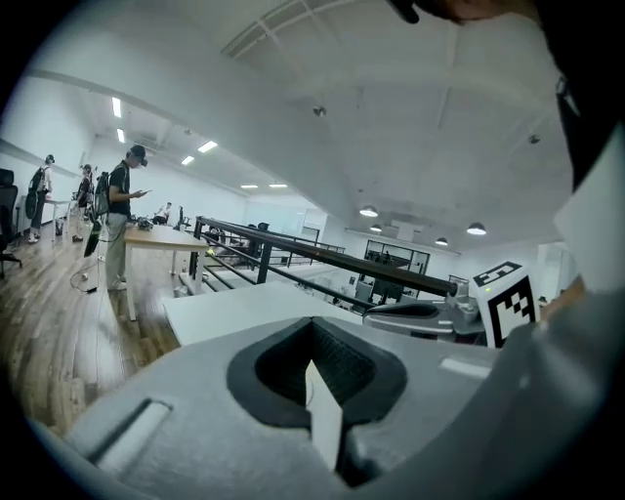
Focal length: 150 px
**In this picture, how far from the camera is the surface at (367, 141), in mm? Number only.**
2570

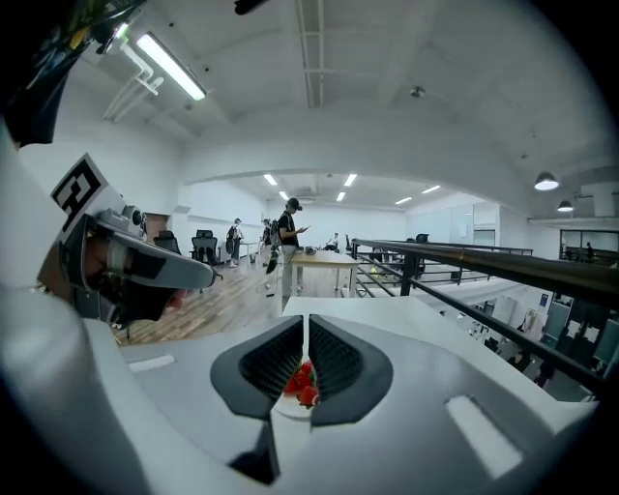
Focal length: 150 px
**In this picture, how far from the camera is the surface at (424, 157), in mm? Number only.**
1877

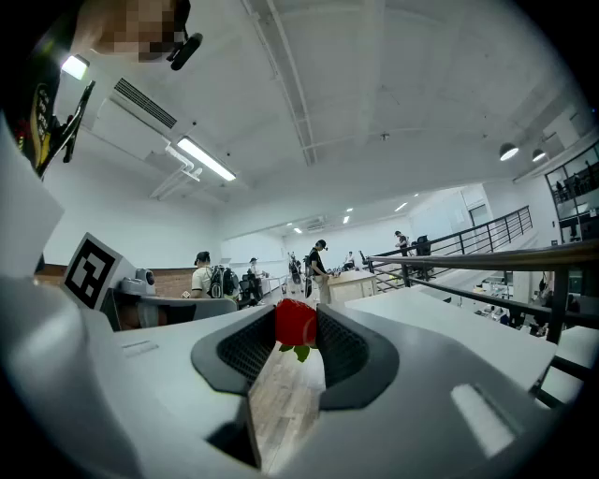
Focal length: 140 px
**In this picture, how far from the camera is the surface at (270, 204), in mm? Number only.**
2801

